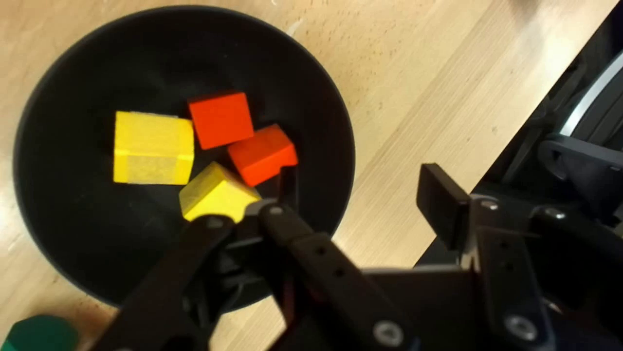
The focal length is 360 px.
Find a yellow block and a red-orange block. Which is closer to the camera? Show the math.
Yellow block: at (153, 147), depth ≈ 20.1 cm
Red-orange block: at (223, 120), depth ≈ 22.3 cm
Compare the depths: 20.1 < 22.3
Closer to the camera: yellow block
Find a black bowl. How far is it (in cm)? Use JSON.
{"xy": [73, 229], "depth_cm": 20.5}
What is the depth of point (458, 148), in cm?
34.3
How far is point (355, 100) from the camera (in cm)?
29.0
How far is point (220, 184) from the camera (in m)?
0.220
